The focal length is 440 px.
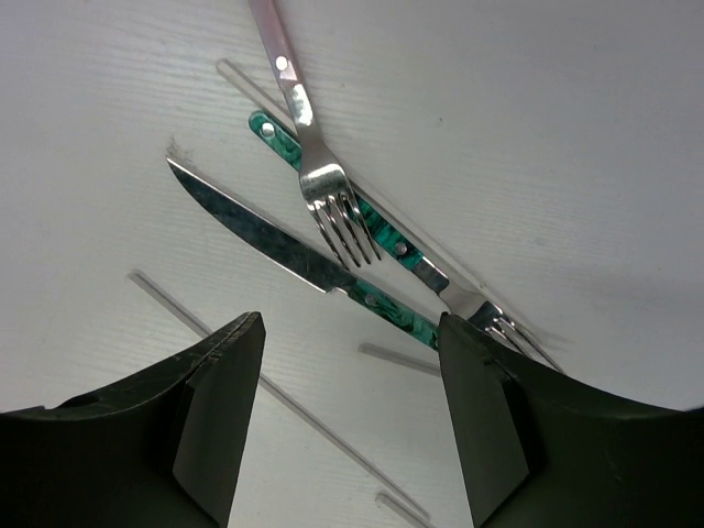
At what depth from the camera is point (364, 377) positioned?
0.825ft

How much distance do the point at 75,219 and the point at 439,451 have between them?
0.250 metres

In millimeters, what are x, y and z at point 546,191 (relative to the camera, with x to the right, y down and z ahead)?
(105, -37, 229)

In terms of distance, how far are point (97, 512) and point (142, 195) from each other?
8.10 inches

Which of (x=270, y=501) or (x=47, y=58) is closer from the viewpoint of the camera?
(x=47, y=58)

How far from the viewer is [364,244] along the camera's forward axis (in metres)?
0.237

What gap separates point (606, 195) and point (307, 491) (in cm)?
24.3

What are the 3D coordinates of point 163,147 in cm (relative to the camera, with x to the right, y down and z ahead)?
(-9.9, -6.1, 23.2)

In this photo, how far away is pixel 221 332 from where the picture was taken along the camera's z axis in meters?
0.122

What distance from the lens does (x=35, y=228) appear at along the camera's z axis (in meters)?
0.243

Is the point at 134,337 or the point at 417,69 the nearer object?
the point at 417,69

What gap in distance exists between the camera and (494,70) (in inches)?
8.62

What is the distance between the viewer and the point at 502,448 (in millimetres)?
85

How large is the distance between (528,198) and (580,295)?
62mm

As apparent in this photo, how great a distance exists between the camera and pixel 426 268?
236 millimetres

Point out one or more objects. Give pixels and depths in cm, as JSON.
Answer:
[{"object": "green-handled knife", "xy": [265, 233], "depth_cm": 23.7}, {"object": "pink-handled fork", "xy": [308, 166], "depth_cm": 22.4}, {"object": "green-handled fork", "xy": [385, 238], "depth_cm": 22.9}]

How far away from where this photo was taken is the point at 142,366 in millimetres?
256
